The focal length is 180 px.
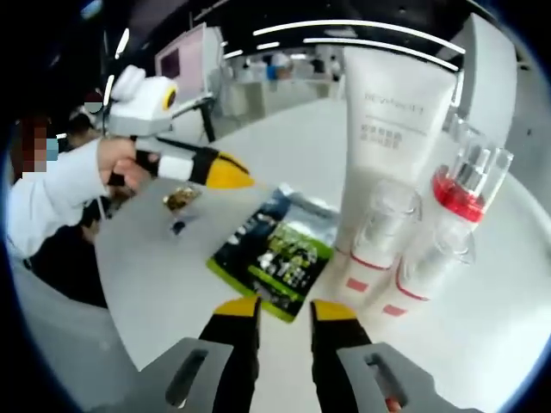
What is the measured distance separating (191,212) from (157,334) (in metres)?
0.186

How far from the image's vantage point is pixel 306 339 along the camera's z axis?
0.438ft

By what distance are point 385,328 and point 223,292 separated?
0.165 m

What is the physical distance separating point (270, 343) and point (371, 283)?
0.102 meters

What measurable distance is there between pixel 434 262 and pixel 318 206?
18.4 cm

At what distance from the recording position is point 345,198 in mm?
125

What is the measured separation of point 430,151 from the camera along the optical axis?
0.071 metres

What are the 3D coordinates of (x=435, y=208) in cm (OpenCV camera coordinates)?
(7.7, -0.3, 7.2)

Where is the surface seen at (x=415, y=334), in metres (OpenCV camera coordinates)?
(0.127, 0.118, 0.117)

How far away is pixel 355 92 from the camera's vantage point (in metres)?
0.075

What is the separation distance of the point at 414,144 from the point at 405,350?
0.175 m

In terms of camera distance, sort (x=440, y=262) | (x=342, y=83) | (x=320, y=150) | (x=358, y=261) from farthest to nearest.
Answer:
(x=342, y=83)
(x=320, y=150)
(x=358, y=261)
(x=440, y=262)

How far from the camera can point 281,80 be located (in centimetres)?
204.7

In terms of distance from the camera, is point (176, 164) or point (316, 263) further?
point (316, 263)

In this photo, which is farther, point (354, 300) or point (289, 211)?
point (289, 211)

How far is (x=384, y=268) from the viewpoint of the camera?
92 mm

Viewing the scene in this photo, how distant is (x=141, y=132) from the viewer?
0.412ft

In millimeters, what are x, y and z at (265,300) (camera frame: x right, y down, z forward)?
(-20, 82, 160)

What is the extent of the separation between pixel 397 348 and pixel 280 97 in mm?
2811

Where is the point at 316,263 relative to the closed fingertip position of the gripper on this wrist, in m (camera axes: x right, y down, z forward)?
(0.019, -0.005, 0.055)

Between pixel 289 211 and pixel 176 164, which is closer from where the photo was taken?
pixel 176 164

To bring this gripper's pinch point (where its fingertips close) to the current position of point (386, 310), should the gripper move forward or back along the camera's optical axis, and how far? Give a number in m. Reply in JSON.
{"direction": "back", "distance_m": 0.025}

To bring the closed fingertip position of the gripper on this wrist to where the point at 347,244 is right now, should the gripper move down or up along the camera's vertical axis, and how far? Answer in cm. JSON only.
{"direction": "up", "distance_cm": 3.1}

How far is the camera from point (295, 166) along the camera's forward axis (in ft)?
1.069

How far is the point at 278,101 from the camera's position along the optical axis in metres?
2.308

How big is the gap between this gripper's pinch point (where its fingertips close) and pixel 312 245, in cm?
7.7

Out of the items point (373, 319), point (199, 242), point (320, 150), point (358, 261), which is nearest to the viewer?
point (358, 261)
